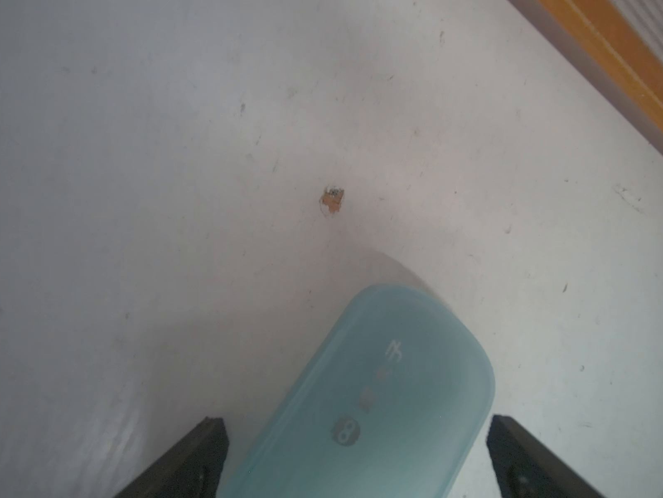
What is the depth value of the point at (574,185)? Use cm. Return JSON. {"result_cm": 16.8}
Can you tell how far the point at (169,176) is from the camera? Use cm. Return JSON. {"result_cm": 10.2}
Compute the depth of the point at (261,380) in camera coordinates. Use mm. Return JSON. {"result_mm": 103}
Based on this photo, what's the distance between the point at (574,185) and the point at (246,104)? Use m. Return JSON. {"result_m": 0.192}
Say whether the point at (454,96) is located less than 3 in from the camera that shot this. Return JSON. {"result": false}
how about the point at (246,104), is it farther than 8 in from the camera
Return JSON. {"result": false}
